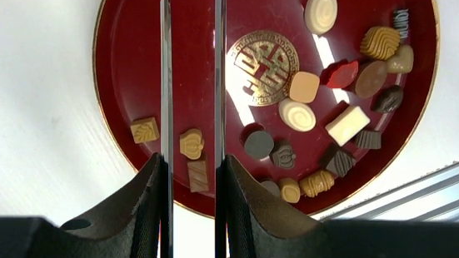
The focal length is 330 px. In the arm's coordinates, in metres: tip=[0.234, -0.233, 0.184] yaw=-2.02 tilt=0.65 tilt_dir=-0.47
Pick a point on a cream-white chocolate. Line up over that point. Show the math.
Cream-white chocolate: at (352, 121)
Where the gripper would land: (192, 103)
Gap right in the picture ≈ 0.150 m
Gap up in the picture ≈ -0.014 m
Picture right, in the arm's axes = (cos(yaw), sin(yaw)) = (cos(-2.02), sin(-2.02)) = (-0.434, -0.901)
Picture up, in the arm's axes = (-sin(yaw), cos(yaw)) = (0.901, -0.434)
Move = gap right * picture right + gap up * picture up = 0.150 * (-0.434, -0.901) + (-0.014) * (0.901, -0.434) = (-0.078, -0.129) m
Target = tip + move = (0.234, -0.233) + (-0.078, -0.129) = (0.156, -0.362) m
Distance to move = sqrt((-0.078)^2 + (-0.129)^2) = 0.151 m
Lined up before moving (within 0.02 m)? 0.151 >= 0.02, so no
